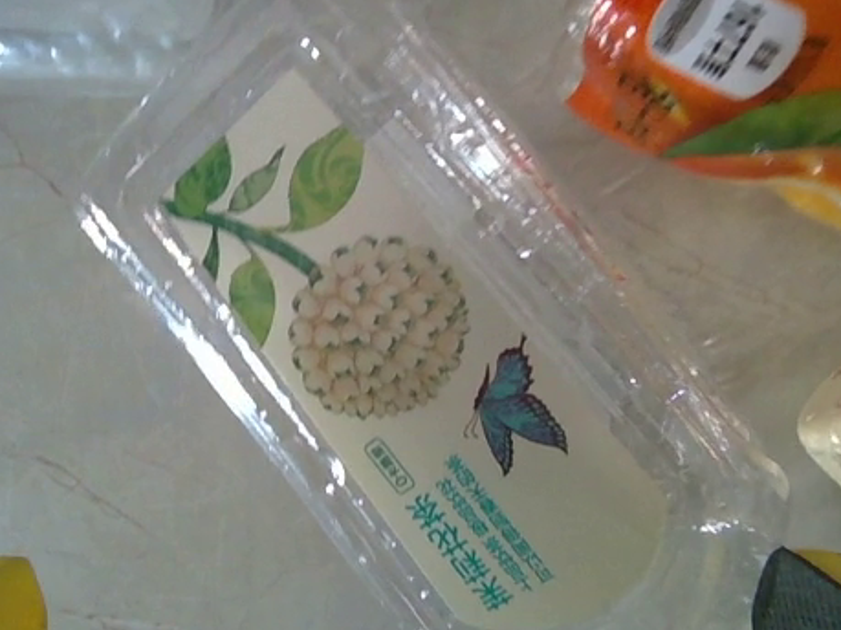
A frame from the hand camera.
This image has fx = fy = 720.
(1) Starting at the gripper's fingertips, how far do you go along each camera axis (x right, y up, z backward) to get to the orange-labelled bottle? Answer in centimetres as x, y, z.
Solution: (4.2, 6.4, 1.7)
